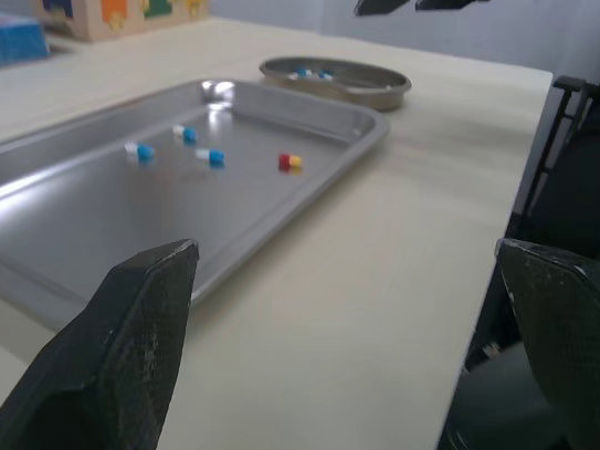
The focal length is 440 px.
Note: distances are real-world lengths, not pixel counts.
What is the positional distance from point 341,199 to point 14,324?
20.4cm

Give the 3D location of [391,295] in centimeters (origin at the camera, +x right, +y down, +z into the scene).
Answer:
(4.9, 3.8, 23.4)

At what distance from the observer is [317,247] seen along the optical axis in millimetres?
263

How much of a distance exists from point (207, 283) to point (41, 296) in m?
0.073

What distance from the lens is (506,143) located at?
41.9 cm

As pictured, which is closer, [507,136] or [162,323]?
[162,323]

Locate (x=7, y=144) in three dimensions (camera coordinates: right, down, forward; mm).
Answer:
(-201, -55, 301)

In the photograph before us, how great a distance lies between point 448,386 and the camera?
7.39 inches

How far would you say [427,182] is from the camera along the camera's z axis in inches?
13.41

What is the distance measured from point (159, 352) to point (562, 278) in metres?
0.073

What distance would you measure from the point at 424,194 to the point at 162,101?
252 millimetres

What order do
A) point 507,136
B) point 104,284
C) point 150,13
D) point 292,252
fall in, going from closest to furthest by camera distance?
point 104,284 → point 292,252 → point 507,136 → point 150,13

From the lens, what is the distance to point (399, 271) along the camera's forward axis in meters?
0.251

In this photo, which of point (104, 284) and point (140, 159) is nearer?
point (104, 284)

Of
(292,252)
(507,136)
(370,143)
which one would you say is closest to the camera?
(292,252)

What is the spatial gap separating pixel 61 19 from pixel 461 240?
63.7 centimetres

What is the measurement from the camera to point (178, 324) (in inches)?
3.46

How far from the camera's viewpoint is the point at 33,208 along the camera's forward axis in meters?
0.286

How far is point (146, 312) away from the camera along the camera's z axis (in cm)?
7.1

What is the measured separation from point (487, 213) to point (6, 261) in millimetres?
305

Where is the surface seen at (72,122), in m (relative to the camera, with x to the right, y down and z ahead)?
(-0.178, -0.080, 0.341)

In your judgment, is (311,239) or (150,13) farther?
(150,13)

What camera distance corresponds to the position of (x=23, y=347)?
0.631 ft
